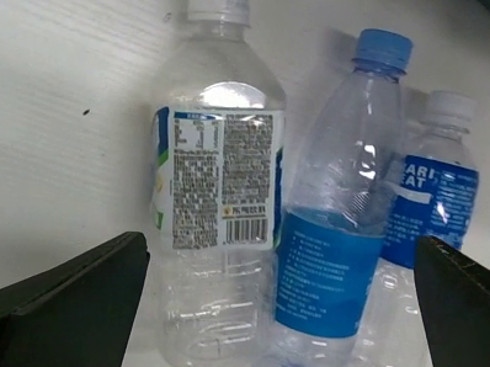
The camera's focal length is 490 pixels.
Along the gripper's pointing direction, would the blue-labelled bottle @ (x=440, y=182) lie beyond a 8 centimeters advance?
Yes.
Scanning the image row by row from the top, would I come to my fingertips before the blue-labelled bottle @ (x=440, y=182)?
No.
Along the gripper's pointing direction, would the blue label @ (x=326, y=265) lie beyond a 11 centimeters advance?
No.
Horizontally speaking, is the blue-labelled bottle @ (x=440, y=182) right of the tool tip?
Yes.
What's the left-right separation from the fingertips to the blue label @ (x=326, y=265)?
Close to 0.9 inches right.
